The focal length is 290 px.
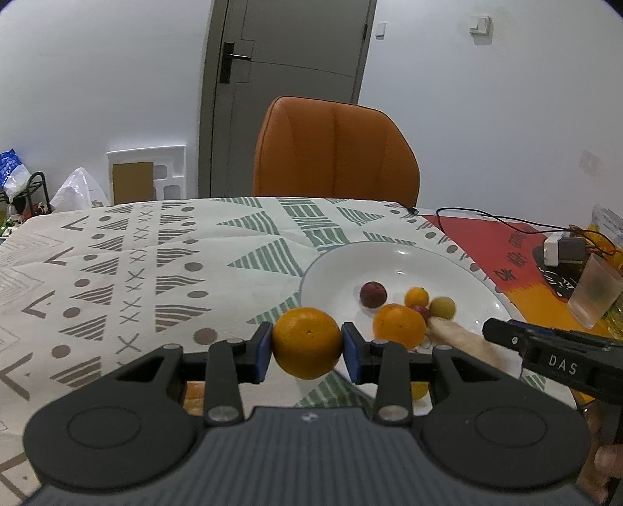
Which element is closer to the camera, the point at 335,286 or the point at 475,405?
the point at 475,405

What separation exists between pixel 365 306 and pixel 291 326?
15.4cm

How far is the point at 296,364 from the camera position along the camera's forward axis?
126 mm

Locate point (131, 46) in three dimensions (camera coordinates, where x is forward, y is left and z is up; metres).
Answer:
(0.968, 0.915, 1.104)

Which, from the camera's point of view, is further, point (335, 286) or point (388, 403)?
point (335, 286)

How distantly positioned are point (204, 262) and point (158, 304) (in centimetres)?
7.5

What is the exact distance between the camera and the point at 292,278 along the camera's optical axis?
290mm

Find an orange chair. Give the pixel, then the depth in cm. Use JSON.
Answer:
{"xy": [335, 150], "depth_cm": 73.0}

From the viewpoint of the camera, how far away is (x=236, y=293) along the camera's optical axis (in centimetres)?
26.0

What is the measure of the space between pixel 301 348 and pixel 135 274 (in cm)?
21.9

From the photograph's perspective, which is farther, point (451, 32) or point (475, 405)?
point (451, 32)

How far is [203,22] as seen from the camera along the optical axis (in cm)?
103.5

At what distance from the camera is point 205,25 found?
105.0 centimetres

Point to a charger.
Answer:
[563,249]

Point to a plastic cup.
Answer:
(594,291)

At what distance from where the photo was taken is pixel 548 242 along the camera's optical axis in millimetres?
441

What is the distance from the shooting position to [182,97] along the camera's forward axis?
1244mm

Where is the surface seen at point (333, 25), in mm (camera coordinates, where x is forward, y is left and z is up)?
(1235, -137, 1321)

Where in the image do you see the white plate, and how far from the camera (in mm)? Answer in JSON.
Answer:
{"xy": [447, 268], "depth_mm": 296}

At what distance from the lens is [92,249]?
0.907ft

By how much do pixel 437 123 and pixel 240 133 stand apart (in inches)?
40.07
